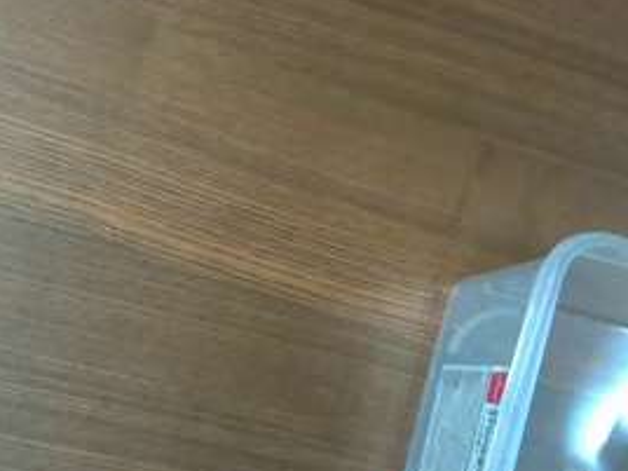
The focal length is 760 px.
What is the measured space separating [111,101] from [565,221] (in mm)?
222

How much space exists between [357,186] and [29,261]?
0.494 ft

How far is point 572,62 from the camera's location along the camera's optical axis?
39.5 centimetres

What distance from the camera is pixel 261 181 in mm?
345

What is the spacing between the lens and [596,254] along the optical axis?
0.924 feet

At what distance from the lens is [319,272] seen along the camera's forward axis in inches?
13.68

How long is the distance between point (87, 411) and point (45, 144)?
0.116m

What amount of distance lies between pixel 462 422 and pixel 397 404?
56 millimetres

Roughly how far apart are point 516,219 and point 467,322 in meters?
0.071

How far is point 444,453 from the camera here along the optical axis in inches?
12.01

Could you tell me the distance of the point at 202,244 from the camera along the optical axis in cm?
33.4

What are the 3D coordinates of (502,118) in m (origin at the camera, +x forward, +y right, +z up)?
(0.381, 0.088, 0.055)

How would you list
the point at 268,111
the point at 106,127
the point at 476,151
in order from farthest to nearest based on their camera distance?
the point at 476,151
the point at 268,111
the point at 106,127

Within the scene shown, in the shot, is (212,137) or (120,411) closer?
(120,411)

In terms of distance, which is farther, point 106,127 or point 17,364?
point 106,127

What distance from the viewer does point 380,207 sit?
35.9cm

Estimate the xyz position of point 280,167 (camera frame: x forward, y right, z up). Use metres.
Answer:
(0.348, -0.016, 0.030)

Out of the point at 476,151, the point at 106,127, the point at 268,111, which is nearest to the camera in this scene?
the point at 106,127

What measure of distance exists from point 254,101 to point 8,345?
0.152 meters

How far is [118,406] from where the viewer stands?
31.6cm

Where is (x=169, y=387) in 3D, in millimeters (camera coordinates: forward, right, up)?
(323, -63, -66)

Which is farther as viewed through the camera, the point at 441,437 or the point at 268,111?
the point at 268,111

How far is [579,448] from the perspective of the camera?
37.3cm
